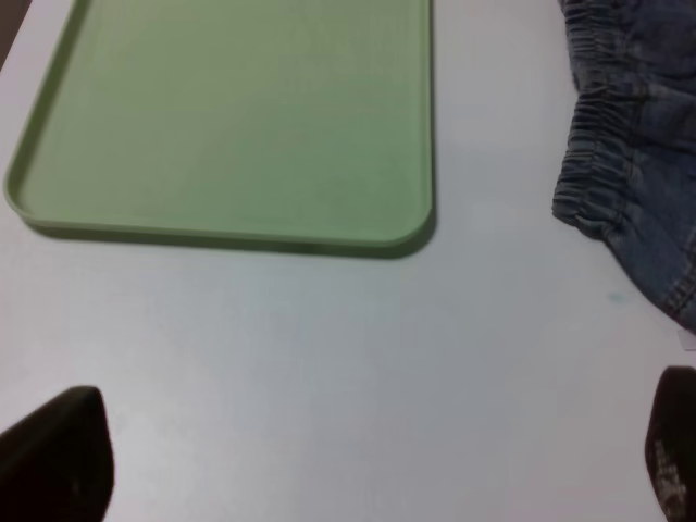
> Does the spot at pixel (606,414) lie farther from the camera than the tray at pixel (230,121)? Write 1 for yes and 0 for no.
0
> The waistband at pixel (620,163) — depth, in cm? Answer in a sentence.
The distance between the lens and the waistband at pixel (620,163) is 42.8 centimeters.
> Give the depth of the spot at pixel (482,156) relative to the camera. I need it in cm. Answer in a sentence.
Along the camera's viewing axis, the spot at pixel (482,156) is 44.7 centimeters out.
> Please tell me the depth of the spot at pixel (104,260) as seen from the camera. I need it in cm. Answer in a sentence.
The distance between the lens and the spot at pixel (104,260) is 39.5 centimeters.
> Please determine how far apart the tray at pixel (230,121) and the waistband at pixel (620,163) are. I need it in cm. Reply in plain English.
Straight-line distance, the tray at pixel (230,121) to the waistband at pixel (620,163): 25.7 centimeters.
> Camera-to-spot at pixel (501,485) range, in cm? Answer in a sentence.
Along the camera's viewing axis, the spot at pixel (501,485) is 33.9 centimeters out.
